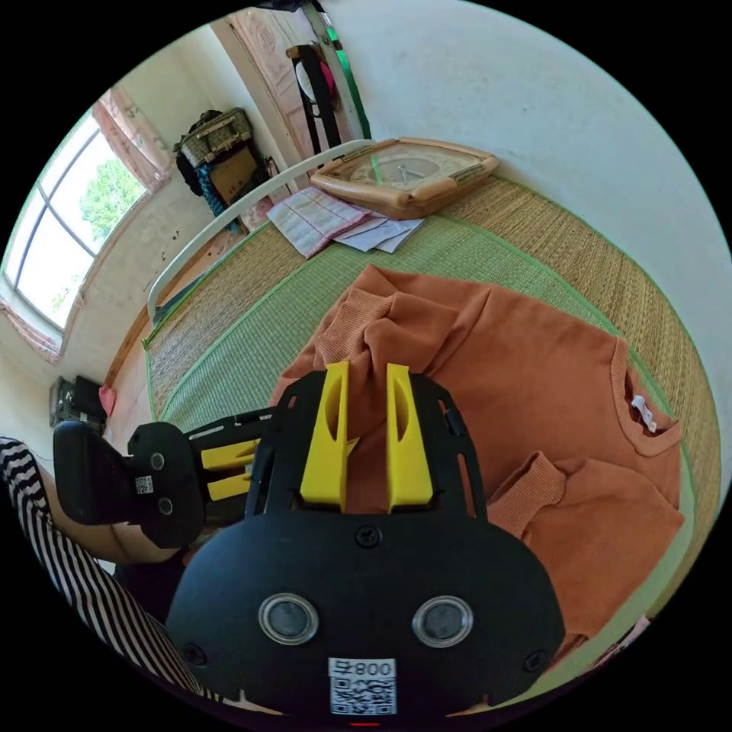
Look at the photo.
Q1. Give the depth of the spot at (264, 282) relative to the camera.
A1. 38.3cm

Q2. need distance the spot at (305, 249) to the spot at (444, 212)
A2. 28.6cm

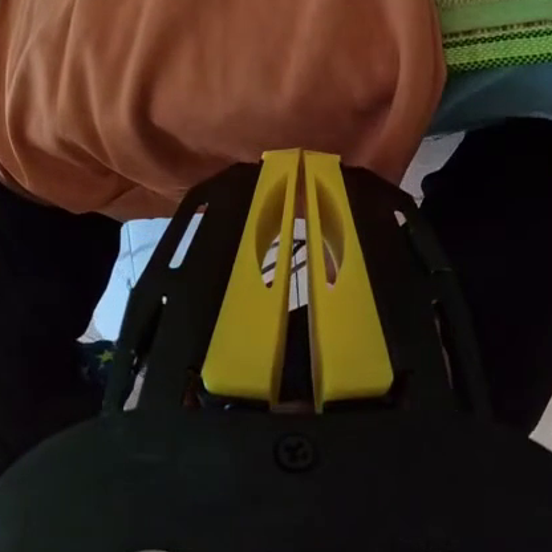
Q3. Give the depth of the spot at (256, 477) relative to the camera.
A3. 5.2cm

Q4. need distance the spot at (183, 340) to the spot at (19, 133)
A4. 43.1cm

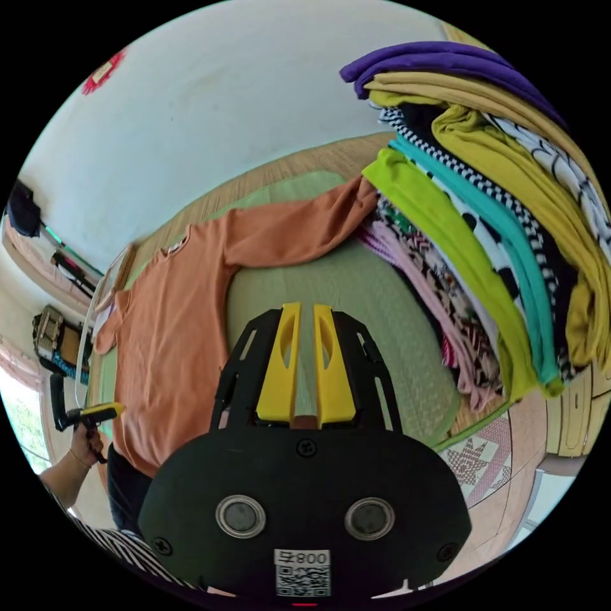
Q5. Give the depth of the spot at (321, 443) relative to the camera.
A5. 4.6cm

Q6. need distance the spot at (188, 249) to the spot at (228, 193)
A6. 29.3cm

